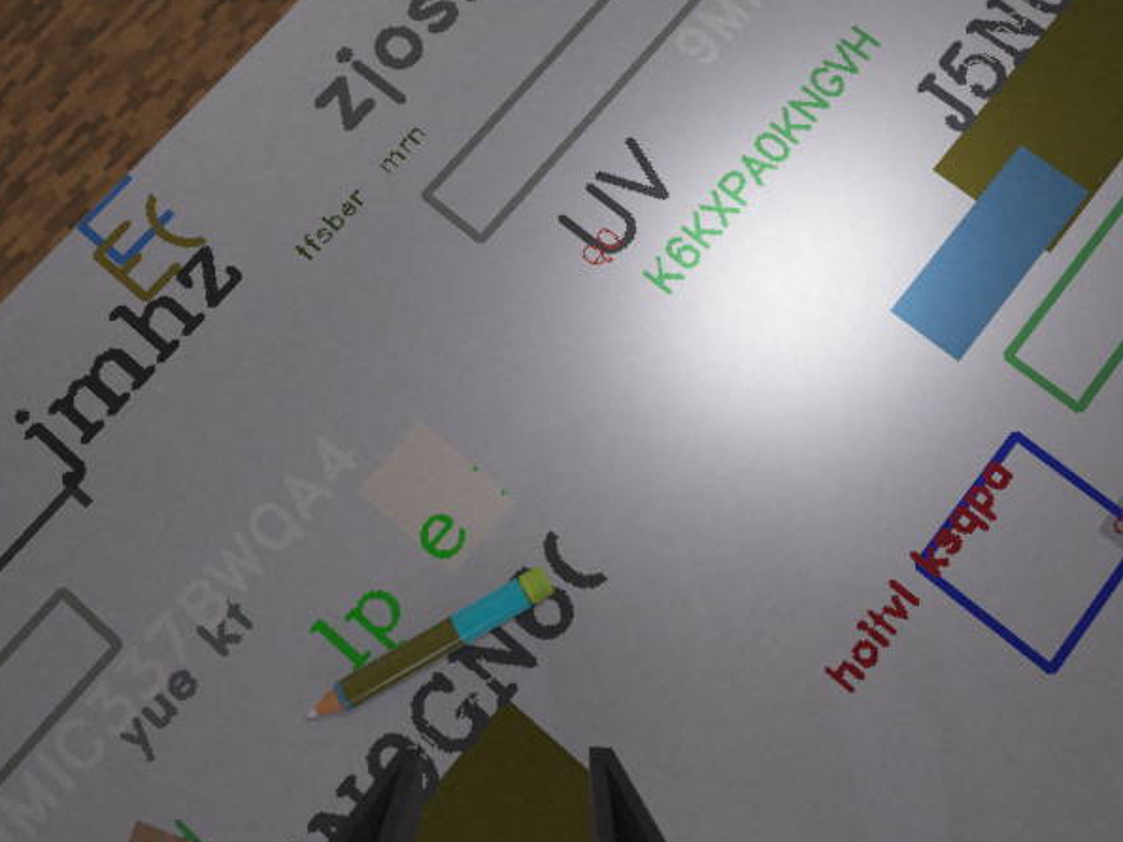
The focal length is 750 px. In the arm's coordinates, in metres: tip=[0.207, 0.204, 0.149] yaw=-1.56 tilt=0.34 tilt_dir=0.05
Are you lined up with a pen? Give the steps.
Pen: pixel (435, 642)
Where the gripper would land: (531, 670)
Error right in the image ~ -0.030 m
Error up in the image ~ 0.010 m
Image right, in the arm's axes = (cos(yaw), sin(yaw)) = (cos(-1.56), sin(-1.56)) = (0.011, -1.000)
Image up, in the arm's axes = (-sin(yaw), cos(yaw)) = (1.000, 0.011)
Move = error right * image right + error up * image up = -0.030 * (0.011, -1.000) + 0.010 * (1.000, 0.011) = (0.010, 0.030) m
New position = tip + move = (0.207, 0.204) + (0.010, 0.030) = (0.217, 0.234) m
Length of the move = sqrt(0.010**2 + 0.030**2) = 0.032 m
Lined up (within 0.02 m)? 0.032 >= 0.02, so no
